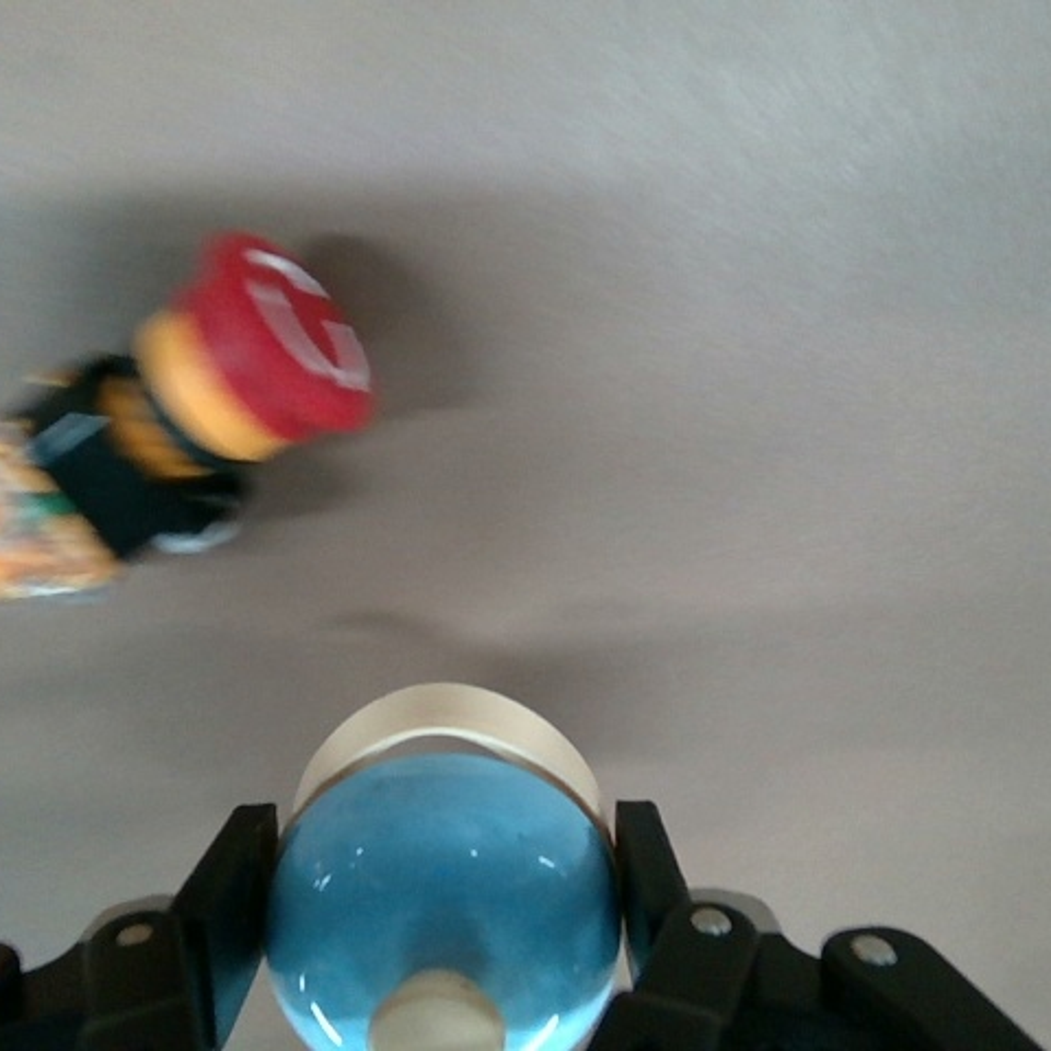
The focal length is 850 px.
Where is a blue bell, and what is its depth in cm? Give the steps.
Pixel: (443, 887)
Edges: (276, 867), (614, 867)
Size in the image = 614 - 276 = 338 px
True size: about 5.3 cm
Distance = focal length * true size / size in the image = 850 * 5.3 / 338 = 13.3 cm
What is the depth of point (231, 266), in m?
0.135
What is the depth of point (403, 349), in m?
0.168
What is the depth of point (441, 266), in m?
0.162
